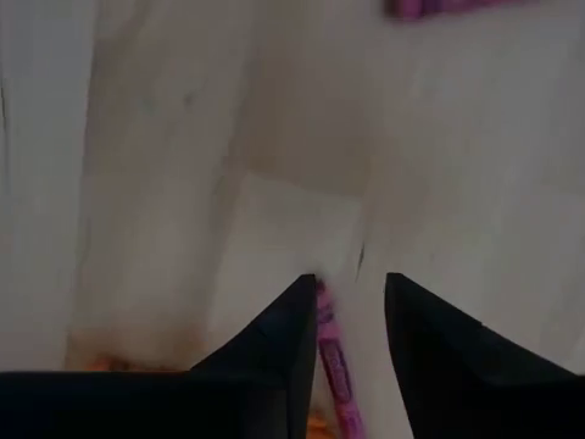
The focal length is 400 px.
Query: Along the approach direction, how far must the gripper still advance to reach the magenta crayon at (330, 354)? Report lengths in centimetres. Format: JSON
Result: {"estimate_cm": 2.6}
